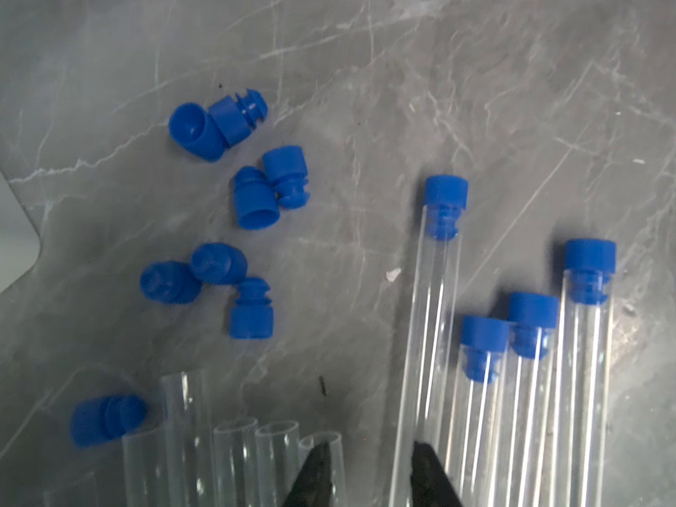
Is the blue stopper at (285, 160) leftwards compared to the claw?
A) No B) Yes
B) Yes
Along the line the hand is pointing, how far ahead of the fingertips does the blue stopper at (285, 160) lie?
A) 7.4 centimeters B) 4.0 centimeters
A) 7.4 centimeters
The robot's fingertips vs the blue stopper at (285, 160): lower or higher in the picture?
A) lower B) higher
A) lower
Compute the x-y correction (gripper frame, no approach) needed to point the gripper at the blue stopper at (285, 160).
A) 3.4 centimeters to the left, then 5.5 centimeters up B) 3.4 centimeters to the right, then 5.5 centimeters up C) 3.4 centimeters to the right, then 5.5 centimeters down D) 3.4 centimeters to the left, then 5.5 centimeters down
A) 3.4 centimeters to the left, then 5.5 centimeters up
